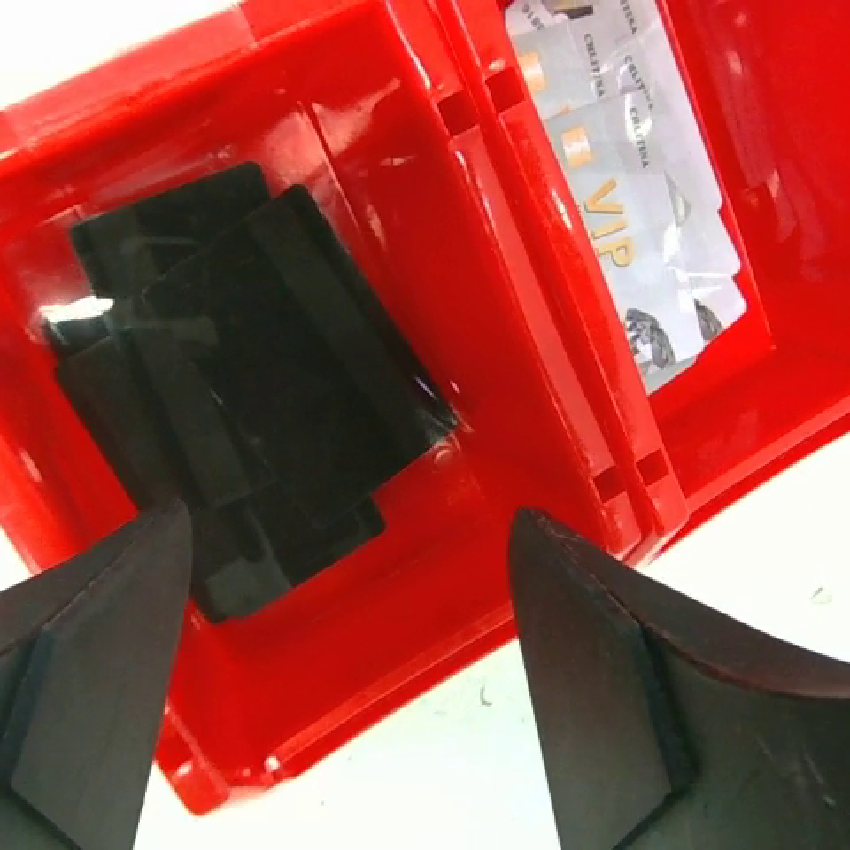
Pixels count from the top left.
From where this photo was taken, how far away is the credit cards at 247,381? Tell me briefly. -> Measured from the camera, the credit cards at 247,381 is 21.3cm away.
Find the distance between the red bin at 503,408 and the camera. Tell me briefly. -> From the lens, the red bin at 503,408 is about 19.9cm away.
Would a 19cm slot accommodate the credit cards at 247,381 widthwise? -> Yes
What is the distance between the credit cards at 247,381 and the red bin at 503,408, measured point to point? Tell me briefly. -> The straight-line distance between the credit cards at 247,381 and the red bin at 503,408 is 7.0cm.
